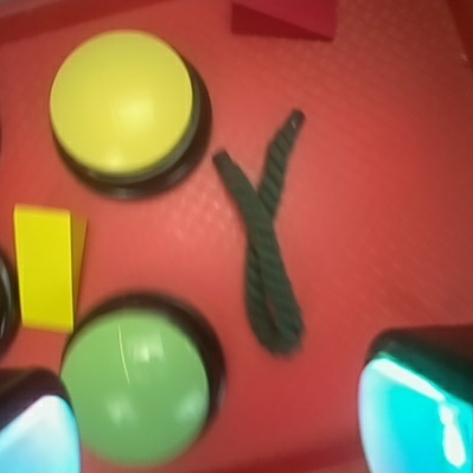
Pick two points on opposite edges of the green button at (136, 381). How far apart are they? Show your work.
Physical size ≈ 7.6 cm
Opposite edges: (112, 312), (164, 461)
Size in pixels = √((164 − 112)² + (461 − 312)²) = 158 px
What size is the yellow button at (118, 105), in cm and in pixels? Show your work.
Physical size ≈ 7.4 cm
Opposite edges: (77, 161), (165, 43)
Size in pixels = √((165 − 77)² + (161 − 43)²) = 147 px
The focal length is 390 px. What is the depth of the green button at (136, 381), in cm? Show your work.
Depth = focal length × physical size ÷ size in pixels = 390 × 7.6 ÷ 158 = 18.8 cm
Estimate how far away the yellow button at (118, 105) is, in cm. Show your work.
Depth = focal length × physical size ÷ size in pixels = 390 × 7.4 ÷ 147 = 19.6 cm
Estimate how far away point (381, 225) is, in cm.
21.9
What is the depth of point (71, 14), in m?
0.222
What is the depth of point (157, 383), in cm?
18.5
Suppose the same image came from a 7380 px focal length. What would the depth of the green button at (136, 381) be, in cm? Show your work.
Depth = focal length × physical size ÷ size in pixels = 7380 × 7.6 ÷ 158 = 355.0 cm
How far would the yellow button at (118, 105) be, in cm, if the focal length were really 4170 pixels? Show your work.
Depth = focal length × physical size ÷ size in pixels = 4170 × 7.4 ÷ 147 = 209.9 cm
